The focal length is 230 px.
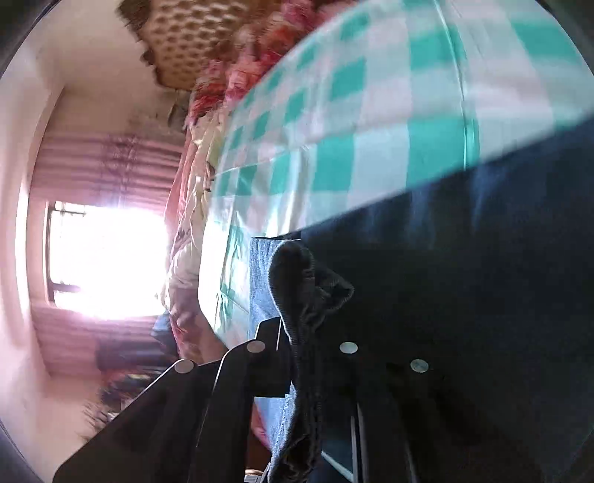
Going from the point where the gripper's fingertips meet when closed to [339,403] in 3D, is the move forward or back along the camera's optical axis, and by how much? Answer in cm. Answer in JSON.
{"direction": "back", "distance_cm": 6.6}

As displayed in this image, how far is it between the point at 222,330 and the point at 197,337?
402 millimetres

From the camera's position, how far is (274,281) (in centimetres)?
8.9

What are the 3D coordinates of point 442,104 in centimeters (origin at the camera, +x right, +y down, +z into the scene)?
(10.6, -10.5, 12.0)

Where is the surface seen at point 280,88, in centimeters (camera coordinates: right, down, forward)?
(-3.3, -28.9, 34.5)

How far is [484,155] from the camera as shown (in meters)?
0.099

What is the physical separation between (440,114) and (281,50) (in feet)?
2.260

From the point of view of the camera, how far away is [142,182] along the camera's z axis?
2111 millimetres

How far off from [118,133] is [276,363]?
3.097 metres

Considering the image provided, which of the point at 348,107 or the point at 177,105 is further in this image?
the point at 177,105

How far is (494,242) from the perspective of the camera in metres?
0.084

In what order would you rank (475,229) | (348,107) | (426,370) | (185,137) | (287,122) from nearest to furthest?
(426,370) < (475,229) < (348,107) < (287,122) < (185,137)

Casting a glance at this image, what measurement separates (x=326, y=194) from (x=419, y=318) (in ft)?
0.478

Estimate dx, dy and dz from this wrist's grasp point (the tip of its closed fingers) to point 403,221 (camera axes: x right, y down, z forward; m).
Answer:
(0.066, -0.053, 0.007)

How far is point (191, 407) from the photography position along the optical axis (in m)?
0.053

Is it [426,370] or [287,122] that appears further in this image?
[287,122]

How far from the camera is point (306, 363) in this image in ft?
0.260

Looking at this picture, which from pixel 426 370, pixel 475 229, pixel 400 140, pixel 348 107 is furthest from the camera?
pixel 348 107

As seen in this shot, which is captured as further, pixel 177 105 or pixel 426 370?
pixel 177 105

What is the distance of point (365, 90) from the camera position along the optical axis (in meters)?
0.185

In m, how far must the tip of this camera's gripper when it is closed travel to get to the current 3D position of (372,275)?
0.058

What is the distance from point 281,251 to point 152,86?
109.25 inches

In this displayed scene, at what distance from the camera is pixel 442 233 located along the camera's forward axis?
0.367 feet

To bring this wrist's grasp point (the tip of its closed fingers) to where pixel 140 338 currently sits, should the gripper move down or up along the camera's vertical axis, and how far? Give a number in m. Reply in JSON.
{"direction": "down", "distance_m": 1.007}

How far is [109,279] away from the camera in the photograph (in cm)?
189.1

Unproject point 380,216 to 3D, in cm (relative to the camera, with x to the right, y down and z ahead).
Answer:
(5.7, -2.1, 15.4)

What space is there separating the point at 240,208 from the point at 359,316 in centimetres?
31.2
